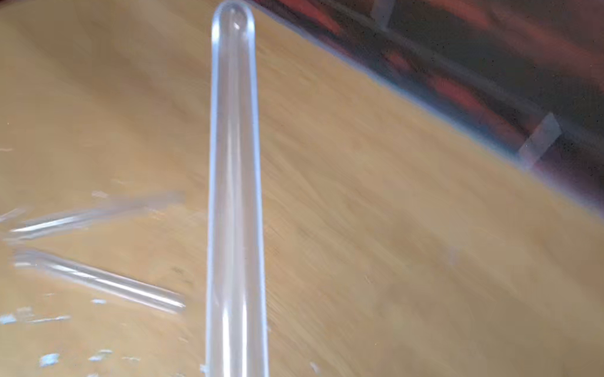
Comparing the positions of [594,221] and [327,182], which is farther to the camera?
[594,221]

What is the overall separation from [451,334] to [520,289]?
3.31 inches

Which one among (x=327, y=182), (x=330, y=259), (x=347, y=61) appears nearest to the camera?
(x=330, y=259)

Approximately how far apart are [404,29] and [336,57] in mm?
86

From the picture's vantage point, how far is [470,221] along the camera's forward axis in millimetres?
418

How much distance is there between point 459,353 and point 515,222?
0.157 meters

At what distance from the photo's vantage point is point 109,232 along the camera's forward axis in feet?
1.085

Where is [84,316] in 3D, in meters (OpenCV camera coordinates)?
(-0.172, 0.094, 0.279)

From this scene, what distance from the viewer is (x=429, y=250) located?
38.6 centimetres

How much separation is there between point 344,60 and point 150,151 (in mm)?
287

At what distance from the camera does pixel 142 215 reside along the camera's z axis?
0.349 meters

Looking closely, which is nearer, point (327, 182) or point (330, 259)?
point (330, 259)

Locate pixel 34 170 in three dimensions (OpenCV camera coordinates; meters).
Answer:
(-0.266, -0.019, 0.358)

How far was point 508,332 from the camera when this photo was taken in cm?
34.7

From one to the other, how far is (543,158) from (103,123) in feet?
1.592

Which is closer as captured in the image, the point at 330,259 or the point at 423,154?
the point at 330,259

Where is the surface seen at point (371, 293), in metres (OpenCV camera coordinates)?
(0.057, 0.085, 0.345)

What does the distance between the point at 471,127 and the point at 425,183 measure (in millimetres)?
124

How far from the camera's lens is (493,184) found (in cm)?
45.7

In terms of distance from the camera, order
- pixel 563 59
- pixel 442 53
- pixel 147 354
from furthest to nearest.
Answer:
1. pixel 442 53
2. pixel 563 59
3. pixel 147 354

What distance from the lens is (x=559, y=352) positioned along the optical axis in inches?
13.57

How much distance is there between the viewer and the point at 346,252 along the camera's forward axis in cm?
36.6

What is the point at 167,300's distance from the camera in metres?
0.302
